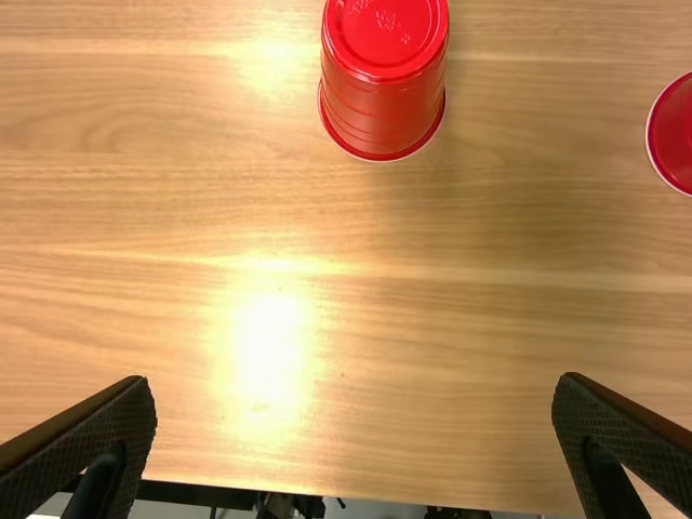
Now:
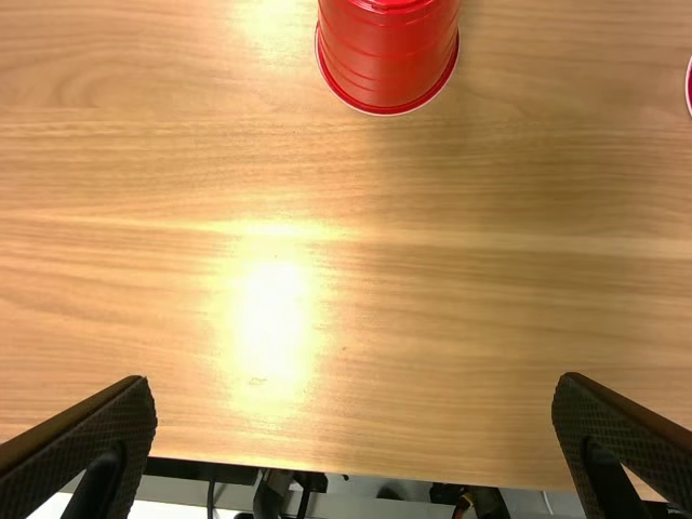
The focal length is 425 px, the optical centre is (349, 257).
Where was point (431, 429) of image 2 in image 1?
[424, 453]
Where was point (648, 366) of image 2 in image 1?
[625, 392]
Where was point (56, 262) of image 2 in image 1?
[75, 293]
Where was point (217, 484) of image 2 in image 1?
[219, 510]
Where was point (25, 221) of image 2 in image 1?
[48, 254]
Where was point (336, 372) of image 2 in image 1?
[335, 397]
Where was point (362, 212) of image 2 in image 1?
[360, 249]
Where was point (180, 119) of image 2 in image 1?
[194, 164]
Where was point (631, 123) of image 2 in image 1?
[600, 170]
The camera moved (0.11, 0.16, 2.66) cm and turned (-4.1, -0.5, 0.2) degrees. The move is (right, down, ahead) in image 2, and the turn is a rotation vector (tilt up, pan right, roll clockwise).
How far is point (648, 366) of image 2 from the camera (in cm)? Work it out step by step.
Same point in image 1: (625, 392)
Lens distortion: small
With the camera's turn undone = (625, 392) rotated by (4.1, 0.5, -0.2) degrees = (625, 359)
Parallax in x = 625 - 648 = -23 px
Pixels from centre = 625 - 349 = 276 px
Depth = (focal length · move right - pixels from centre · move ahead) / parallax = (425 · 0.11 - 276 · 2.66) / (-23) = (46.75 - 734.16) / (-23) = -687.41 / (-23) = 29.9 cm
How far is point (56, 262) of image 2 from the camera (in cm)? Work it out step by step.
Same point in image 1: (75, 293)
Lens distortion: small
With the camera's turn undone = (75, 293) rotated by (4.1, 0.5, -0.2) degrees = (81, 263)
Parallax in x = 81 - 56 = 25 px
Pixels from centre = 81 - 349 = -268 px
Depth = (focal length · move right - pixels from centre · move ahead) / parallax = (425 · 0.11 - (-268) · 2.66) / 25 = (46.75 - (-712.88)) / 25 = 759.63 / 25 = 30.4 cm
